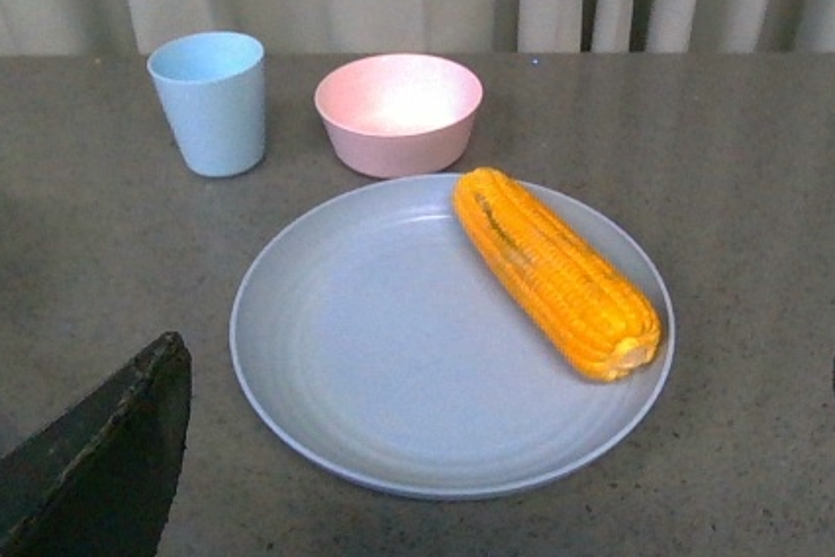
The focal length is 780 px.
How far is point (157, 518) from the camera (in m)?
0.09
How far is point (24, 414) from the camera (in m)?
0.38
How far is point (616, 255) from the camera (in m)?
0.43
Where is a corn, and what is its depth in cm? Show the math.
Location: (594, 314)
Endpoints: (520, 304), (583, 240)
Apparent span = sqrt((583 - 520)^2 + (304 - 240)^2) = 90 px
Physical span: about 4.7 cm
Depth = focal length * physical span / apparent span = 780 * 4.7 / 90 = 40.7 cm
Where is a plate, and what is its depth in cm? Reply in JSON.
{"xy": [387, 354], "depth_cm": 40.7}
